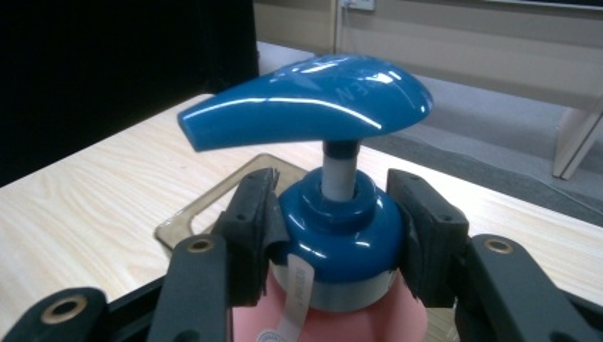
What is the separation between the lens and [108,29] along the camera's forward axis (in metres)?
1.007

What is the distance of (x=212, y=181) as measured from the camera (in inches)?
17.72

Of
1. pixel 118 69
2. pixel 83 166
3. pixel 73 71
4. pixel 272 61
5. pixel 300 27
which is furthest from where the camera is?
pixel 272 61

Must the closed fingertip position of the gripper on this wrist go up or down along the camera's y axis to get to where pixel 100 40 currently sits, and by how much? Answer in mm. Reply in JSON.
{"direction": "up", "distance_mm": 427}

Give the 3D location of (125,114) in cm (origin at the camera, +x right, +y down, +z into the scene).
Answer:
(-66.7, -21.3, 117.0)

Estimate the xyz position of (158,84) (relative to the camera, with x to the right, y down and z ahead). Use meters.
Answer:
(-0.584, -0.351, 1.261)

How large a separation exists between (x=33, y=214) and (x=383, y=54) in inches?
61.82

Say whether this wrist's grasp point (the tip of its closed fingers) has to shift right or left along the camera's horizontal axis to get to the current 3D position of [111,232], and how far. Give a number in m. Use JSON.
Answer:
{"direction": "left", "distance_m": 0.244}

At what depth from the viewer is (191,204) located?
304 millimetres

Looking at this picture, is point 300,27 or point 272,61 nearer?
point 300,27

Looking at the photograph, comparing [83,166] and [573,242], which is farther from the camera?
[83,166]

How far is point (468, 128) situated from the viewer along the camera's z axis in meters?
1.736

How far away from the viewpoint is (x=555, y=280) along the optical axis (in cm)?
31.3

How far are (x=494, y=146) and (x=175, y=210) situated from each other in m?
1.680

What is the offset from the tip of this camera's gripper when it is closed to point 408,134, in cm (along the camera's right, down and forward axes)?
(59.0, -20.7, 160.5)

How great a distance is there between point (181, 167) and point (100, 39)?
806mm

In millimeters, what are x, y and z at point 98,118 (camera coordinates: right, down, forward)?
(-705, -180, 1071)

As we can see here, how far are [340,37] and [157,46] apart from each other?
954mm

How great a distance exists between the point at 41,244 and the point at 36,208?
77 millimetres

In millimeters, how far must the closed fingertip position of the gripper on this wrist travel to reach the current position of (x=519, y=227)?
363

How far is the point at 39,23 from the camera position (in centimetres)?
84.0

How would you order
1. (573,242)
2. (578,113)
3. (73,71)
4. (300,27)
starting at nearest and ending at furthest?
(573,242) < (73,71) < (578,113) < (300,27)

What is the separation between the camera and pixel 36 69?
2.840ft

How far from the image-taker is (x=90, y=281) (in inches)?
12.96

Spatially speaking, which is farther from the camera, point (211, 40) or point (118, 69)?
point (211, 40)

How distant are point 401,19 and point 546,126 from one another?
1.060 metres

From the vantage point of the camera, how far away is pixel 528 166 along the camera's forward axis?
1.469m
